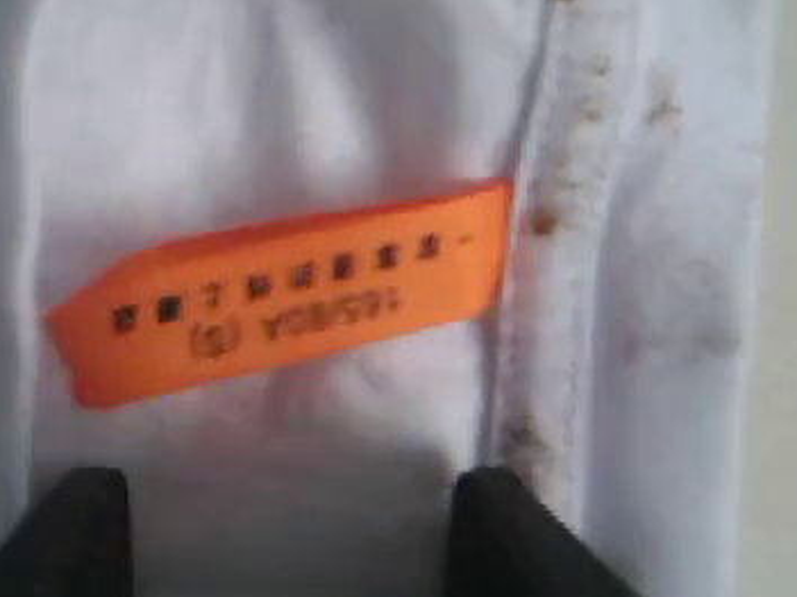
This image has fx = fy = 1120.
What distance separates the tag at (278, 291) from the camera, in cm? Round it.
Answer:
Roughly 11 cm
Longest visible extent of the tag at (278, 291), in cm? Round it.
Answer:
Roughly 5 cm
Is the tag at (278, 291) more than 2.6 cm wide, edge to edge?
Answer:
No
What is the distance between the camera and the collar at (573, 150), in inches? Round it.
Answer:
Roughly 5 in
